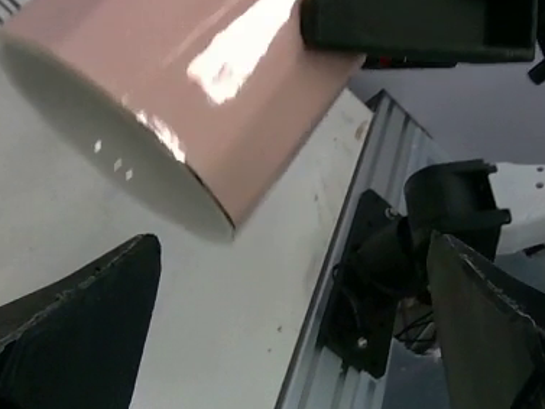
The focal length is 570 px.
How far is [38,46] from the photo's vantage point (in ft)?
0.425

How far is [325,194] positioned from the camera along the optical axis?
575 millimetres

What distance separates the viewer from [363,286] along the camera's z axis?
509 mm

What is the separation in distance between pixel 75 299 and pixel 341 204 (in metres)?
0.491

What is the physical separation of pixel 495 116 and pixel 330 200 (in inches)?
11.73

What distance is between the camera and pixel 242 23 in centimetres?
13.5

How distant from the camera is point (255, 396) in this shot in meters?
0.413

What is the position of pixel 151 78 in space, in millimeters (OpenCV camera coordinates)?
(-27, -28, 126)

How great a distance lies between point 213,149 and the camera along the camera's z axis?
131mm

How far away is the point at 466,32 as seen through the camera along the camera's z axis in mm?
168

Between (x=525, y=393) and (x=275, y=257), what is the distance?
0.406m

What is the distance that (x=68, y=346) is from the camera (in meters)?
0.104

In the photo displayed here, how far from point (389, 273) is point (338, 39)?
0.370 m

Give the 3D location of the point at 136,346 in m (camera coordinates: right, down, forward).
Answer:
(-0.032, 0.034, 0.138)

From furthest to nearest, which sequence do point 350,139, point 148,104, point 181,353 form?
point 350,139, point 181,353, point 148,104

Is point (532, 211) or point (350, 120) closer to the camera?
point (532, 211)

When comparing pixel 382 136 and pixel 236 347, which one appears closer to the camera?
pixel 236 347

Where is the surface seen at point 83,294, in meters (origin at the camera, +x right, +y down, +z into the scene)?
(-0.036, 0.017, 0.110)

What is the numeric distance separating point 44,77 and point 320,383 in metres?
0.373

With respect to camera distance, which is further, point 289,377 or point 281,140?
point 289,377

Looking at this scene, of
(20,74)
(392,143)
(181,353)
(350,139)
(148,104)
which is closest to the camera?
(148,104)

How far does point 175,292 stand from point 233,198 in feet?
0.950

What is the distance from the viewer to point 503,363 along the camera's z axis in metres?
0.092
